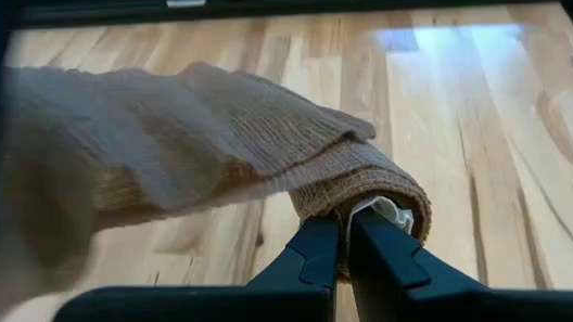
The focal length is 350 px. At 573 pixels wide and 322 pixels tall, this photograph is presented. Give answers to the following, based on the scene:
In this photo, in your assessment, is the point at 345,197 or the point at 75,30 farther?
the point at 75,30

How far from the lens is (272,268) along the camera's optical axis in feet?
0.216

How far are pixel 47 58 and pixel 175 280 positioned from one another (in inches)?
14.22

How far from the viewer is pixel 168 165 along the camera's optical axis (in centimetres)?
11.4

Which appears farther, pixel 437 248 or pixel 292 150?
pixel 437 248

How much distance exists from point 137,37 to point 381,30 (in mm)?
294

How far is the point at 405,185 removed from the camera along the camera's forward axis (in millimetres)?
102

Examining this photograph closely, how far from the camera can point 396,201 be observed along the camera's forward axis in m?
0.103

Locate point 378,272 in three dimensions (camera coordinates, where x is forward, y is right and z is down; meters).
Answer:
(0.067, 0.018, 0.022)

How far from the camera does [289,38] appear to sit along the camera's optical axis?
39.0cm

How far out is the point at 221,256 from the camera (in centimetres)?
24.2

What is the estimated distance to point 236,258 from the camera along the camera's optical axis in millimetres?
239

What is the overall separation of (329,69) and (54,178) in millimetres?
280

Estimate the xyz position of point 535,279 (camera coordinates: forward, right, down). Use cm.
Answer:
(20.1, 14.9, 7.1)

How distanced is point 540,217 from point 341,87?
190 mm

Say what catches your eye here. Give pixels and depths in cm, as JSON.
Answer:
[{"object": "bandage", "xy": [223, 157], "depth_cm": 10.9}]

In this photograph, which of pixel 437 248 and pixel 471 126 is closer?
pixel 437 248

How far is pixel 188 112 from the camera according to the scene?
0.397ft
